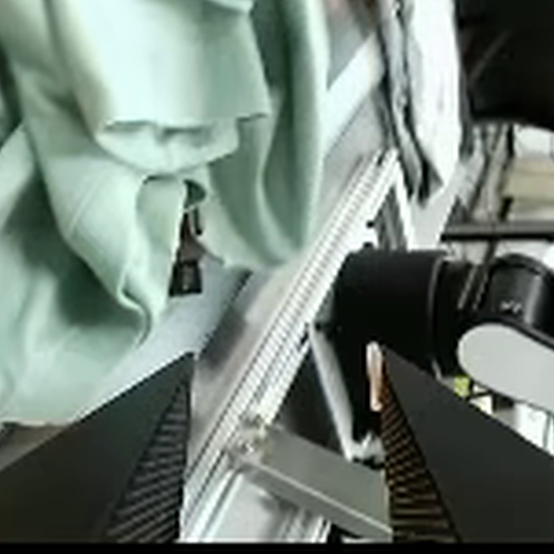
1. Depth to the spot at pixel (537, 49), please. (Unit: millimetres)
~1755 mm
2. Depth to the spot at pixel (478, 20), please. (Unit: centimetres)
~176.0 cm
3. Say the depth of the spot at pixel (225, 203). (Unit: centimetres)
~45.2 cm
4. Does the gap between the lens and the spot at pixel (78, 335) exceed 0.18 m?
yes
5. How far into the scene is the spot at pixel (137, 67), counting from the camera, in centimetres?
~35.3 cm
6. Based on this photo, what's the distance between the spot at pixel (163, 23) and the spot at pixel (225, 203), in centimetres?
~11.2 cm
